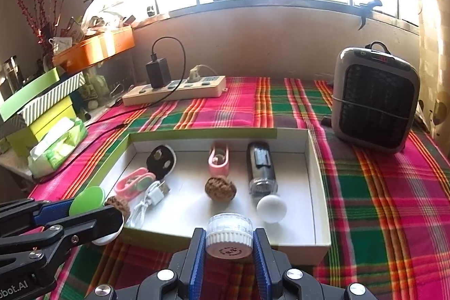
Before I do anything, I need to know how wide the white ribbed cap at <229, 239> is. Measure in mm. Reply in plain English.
A gripper closing on the white ribbed cap at <229, 239> needs an opening of about 25 mm.
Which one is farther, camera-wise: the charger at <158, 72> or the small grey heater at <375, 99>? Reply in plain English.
From the camera's viewpoint, the farther of the charger at <158, 72> and the small grey heater at <375, 99> is the charger.
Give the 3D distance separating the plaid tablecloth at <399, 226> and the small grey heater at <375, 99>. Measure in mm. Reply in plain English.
The actual distance between the plaid tablecloth at <399, 226> and the small grey heater at <375, 99> is close to 149 mm.
